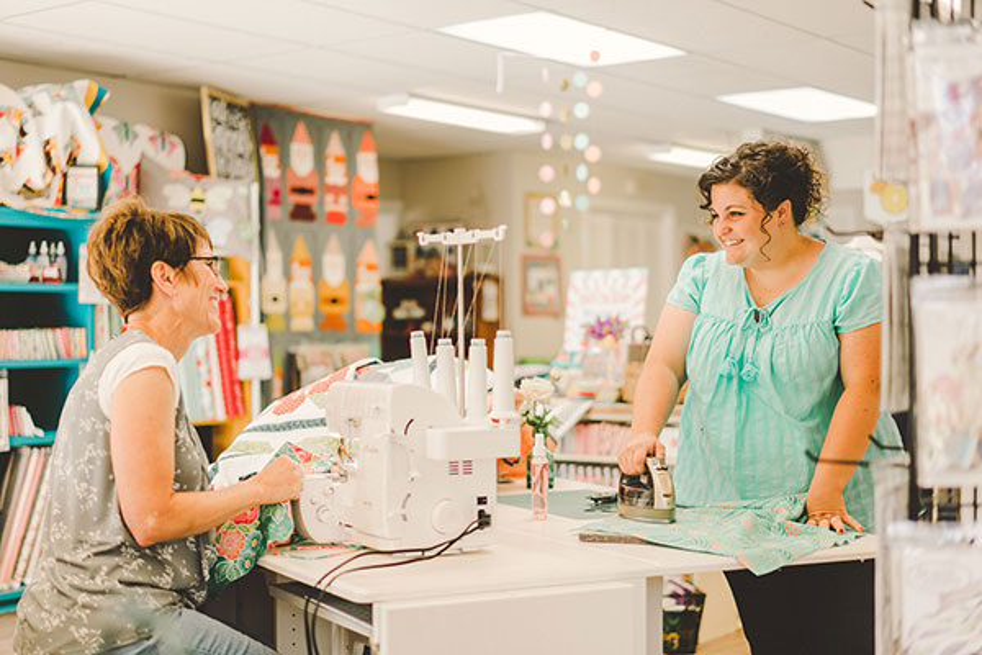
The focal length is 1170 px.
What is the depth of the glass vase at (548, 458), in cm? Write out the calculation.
Edges: (549, 437), (548, 487)
Physical size ≈ 13.6 cm
Size in the image = √((549 − 548)² + (487 − 437)²) = 50 px
Depth = focal length × physical size ÷ size in the image = 1170 × 13.6 ÷ 50 = 318.2 cm
